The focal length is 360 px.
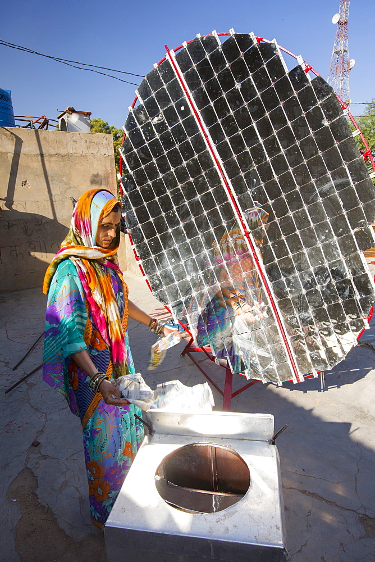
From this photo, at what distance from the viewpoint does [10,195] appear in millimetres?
8766

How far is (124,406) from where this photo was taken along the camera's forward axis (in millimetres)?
2037

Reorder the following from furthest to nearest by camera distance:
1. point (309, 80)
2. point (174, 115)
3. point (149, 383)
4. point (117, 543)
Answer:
1. point (149, 383)
2. point (174, 115)
3. point (309, 80)
4. point (117, 543)

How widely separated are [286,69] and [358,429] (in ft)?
9.46

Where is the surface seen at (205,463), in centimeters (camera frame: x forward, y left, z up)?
(157, -8, -81)

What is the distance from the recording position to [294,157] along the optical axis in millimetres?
2443

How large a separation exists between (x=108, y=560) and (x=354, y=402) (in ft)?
10.0

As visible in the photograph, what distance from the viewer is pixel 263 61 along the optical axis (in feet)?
7.86

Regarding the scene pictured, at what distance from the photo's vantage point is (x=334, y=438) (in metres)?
2.96

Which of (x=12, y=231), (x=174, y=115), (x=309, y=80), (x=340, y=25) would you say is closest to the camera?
(x=309, y=80)

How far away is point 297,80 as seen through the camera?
7.68ft

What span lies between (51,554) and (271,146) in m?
2.94

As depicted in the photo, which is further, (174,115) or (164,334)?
(174,115)

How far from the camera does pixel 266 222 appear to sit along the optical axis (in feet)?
8.48

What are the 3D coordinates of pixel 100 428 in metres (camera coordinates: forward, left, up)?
(1.90, 0.46, -0.79)

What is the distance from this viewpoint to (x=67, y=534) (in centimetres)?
223

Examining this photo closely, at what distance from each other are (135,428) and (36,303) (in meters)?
6.57

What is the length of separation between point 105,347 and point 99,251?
0.52 meters

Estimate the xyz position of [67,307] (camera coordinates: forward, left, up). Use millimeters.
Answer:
(1744, 591, -128)

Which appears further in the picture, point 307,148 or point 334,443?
point 334,443

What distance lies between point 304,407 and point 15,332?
189 inches

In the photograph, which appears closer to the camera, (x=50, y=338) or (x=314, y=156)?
(x=50, y=338)

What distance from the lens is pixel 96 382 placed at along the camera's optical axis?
1.70m
